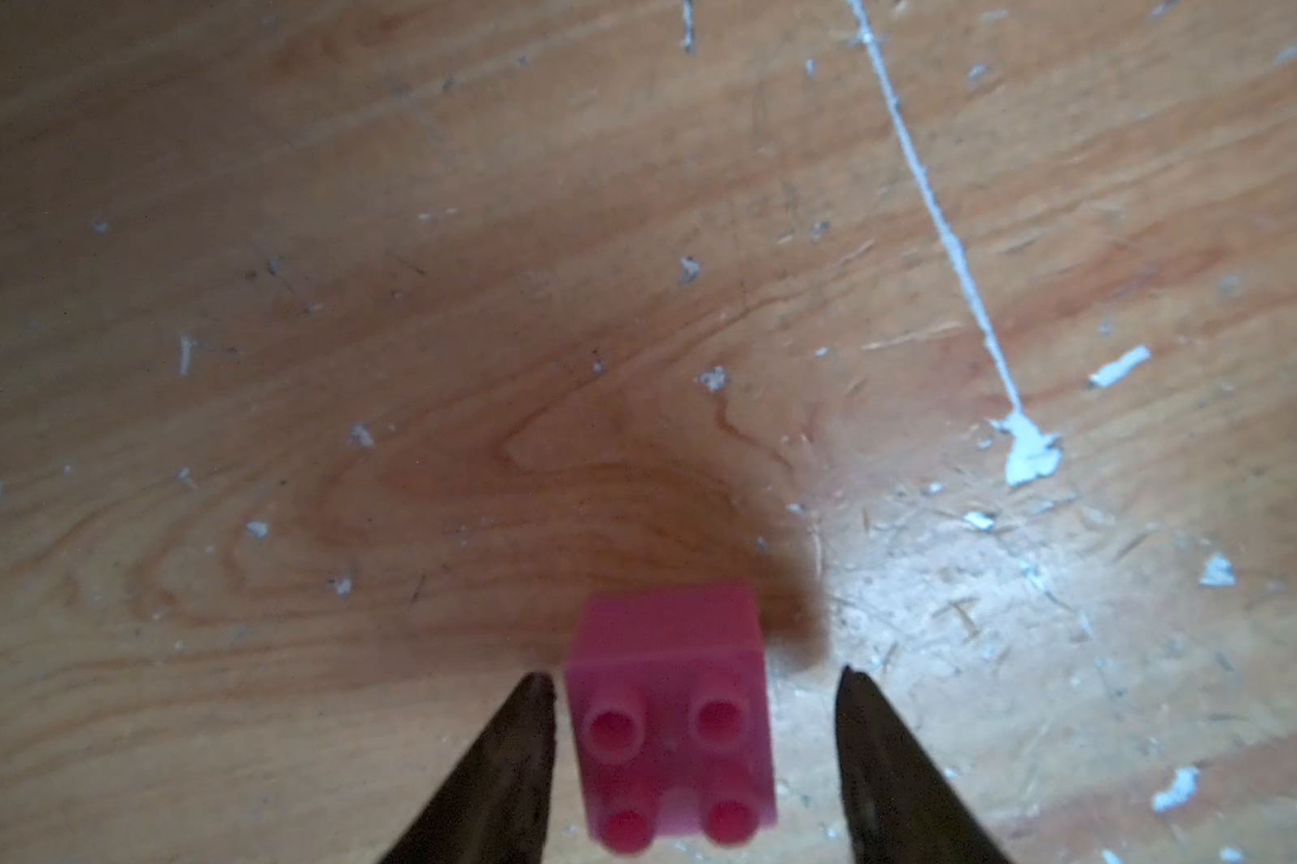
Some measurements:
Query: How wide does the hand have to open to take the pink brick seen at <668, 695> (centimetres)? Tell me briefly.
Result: Edge to edge, the pink brick seen at <668, 695> spans 3.0 cm.
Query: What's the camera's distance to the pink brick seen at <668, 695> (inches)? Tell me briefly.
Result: The z-distance from the camera to the pink brick seen at <668, 695> is 3.4 in.
